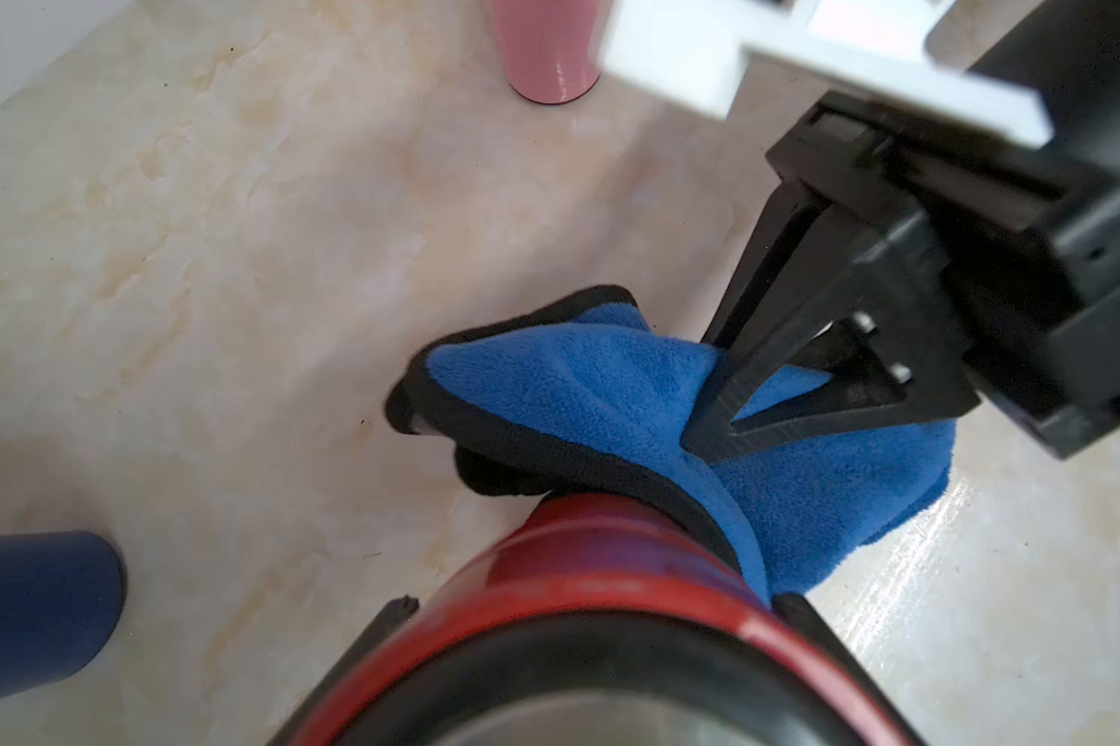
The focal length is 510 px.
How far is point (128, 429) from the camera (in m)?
0.273
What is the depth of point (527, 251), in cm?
29.1
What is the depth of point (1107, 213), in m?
0.085
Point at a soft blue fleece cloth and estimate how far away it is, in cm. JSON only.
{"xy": [588, 381], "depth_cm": 13.5}
